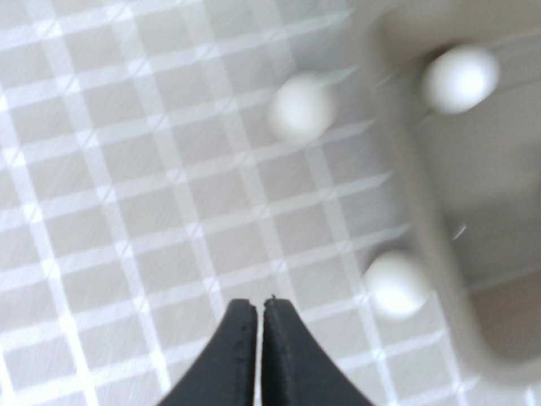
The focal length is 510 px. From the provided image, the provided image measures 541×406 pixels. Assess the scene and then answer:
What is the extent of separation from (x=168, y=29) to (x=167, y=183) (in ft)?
0.33

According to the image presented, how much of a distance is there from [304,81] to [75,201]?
6.60 inches

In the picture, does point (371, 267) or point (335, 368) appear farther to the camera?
point (371, 267)

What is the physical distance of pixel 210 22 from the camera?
1.099 ft

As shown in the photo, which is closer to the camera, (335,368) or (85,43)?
(335,368)

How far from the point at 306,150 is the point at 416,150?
0.241ft

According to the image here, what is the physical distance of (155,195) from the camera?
325 millimetres

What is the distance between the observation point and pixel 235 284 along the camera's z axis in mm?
331

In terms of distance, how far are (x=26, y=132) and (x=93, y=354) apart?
146mm

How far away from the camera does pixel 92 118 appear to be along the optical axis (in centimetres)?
32.1

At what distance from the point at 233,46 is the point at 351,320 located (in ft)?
0.65

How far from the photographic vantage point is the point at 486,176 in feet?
1.16

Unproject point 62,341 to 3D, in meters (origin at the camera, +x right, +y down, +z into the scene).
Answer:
(-0.130, 0.087, 0.314)

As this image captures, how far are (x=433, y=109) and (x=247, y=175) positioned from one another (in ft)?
0.44

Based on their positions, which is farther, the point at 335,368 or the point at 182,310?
the point at 182,310

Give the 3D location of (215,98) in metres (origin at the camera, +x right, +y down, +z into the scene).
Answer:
(-0.036, -0.069, 0.333)

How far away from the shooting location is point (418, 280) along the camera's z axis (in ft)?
1.13

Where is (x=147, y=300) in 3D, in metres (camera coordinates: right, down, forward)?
(-0.078, 0.063, 0.323)

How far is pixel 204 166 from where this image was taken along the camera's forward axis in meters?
0.33

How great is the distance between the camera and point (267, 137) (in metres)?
0.34

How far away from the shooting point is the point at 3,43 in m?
0.32
